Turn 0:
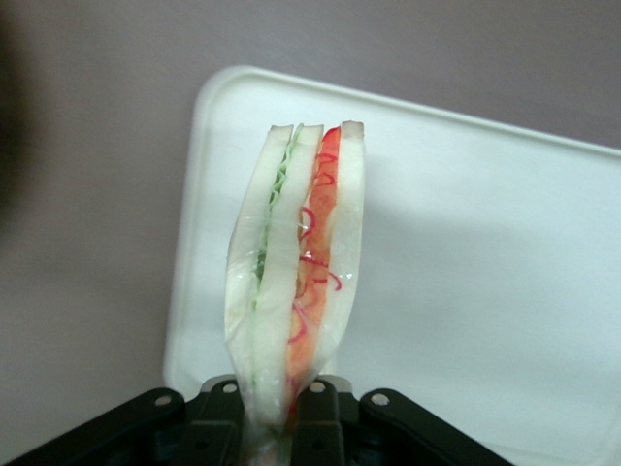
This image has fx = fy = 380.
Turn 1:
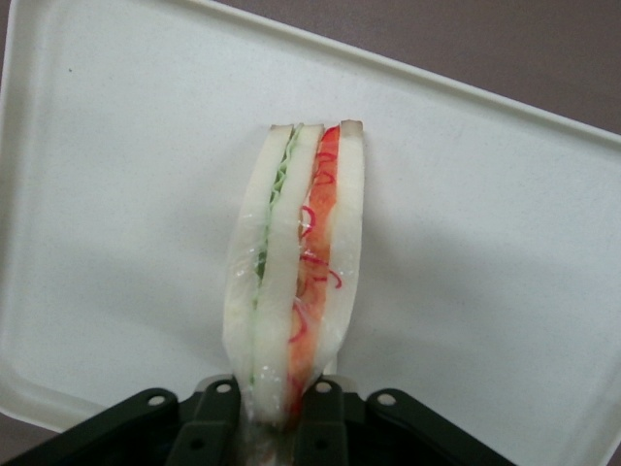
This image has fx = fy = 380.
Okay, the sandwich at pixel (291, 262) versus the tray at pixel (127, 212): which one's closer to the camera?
It's the sandwich.
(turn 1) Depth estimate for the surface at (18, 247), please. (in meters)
Around 0.224 m.
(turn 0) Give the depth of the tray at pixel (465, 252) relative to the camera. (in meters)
Depth: 0.272 m.
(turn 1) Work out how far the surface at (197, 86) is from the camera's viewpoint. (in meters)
Somewhere near 0.197 m.
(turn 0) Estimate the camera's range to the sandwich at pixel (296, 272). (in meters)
Around 0.135 m.
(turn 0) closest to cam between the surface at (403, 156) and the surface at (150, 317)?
That would be the surface at (403, 156).
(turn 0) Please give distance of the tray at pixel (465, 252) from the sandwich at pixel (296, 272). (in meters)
About 0.180 m, straight-line.
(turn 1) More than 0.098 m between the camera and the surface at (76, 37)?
Yep.
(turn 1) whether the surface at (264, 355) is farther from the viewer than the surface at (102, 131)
Nope.
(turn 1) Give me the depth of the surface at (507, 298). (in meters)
It's 0.209 m away.
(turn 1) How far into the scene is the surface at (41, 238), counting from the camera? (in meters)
That's 0.222 m.
